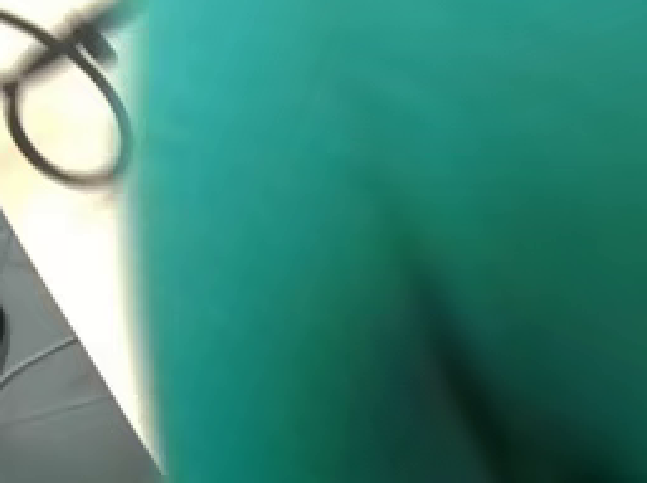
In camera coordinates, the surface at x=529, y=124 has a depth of 65 mm.
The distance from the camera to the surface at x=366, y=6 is 66 mm.
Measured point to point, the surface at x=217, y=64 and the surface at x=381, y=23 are 11 mm apart.
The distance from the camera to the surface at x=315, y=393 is 61 mm.
